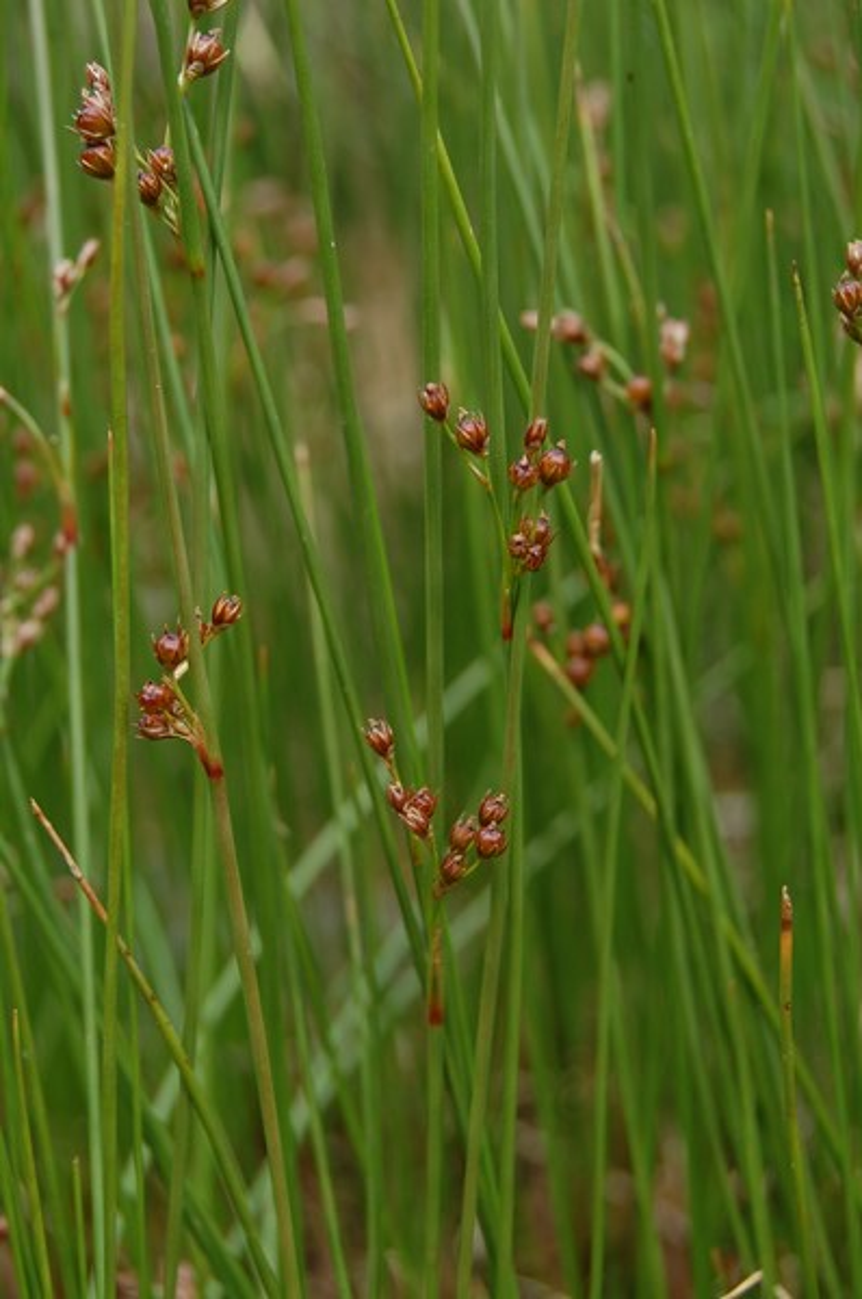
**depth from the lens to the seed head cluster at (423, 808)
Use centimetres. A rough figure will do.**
39

